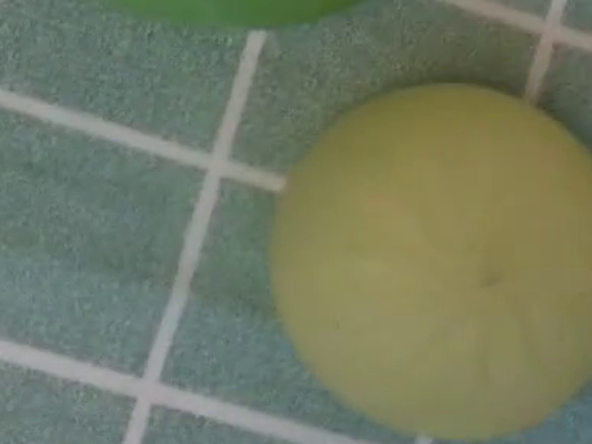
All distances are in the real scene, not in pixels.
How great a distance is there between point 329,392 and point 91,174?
5.4 cm

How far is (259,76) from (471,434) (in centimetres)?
6.8

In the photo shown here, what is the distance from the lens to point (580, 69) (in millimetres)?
242

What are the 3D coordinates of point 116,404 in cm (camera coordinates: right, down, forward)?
(-2.9, 3.0, 22.6)

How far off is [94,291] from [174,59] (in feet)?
0.13

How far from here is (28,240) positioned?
0.730ft

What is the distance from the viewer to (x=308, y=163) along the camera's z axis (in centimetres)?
21.5

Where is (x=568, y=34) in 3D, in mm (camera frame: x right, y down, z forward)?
(47, -32, 241)

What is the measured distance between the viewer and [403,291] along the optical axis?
7.87 inches

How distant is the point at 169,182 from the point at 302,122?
2.4 centimetres

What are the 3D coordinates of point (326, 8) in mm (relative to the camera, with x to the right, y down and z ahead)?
(4, -29, 189)

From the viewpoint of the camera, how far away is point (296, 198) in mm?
213

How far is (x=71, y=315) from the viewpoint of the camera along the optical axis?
0.22 metres

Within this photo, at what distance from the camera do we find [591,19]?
0.795ft

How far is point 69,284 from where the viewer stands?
0.22 m

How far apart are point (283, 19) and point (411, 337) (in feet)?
0.16

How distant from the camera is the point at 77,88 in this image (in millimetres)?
225
